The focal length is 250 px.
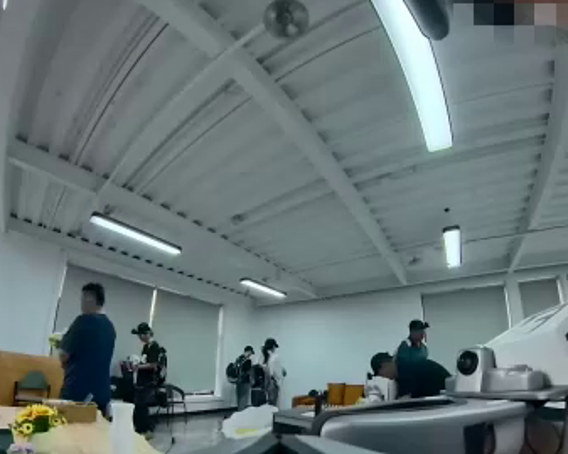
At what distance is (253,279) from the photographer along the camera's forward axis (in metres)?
4.670

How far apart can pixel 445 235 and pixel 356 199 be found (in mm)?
1116

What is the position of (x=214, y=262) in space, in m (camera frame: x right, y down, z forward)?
(-1.213, 0.588, 4.378)

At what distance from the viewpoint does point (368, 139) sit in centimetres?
215.3

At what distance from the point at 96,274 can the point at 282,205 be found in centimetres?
348.5

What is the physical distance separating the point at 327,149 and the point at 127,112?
164.5cm

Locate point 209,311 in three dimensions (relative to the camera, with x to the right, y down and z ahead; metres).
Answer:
(-1.635, 1.782, 5.198)

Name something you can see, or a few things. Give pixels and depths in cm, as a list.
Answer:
- vase [123, 439]: 51.7 cm

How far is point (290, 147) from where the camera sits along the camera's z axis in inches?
89.98

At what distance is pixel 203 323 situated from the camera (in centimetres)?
498.2

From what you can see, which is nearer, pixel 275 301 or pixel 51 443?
pixel 51 443

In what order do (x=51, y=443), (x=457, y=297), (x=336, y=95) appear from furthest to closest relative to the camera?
(x=457, y=297), (x=336, y=95), (x=51, y=443)

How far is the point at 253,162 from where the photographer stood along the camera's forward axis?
2.445 m

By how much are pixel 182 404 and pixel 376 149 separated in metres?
4.855

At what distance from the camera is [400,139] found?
211.0 centimetres

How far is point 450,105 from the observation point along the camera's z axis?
5.802 feet

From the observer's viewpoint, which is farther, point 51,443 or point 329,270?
point 329,270

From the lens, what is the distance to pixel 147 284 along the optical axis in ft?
14.632
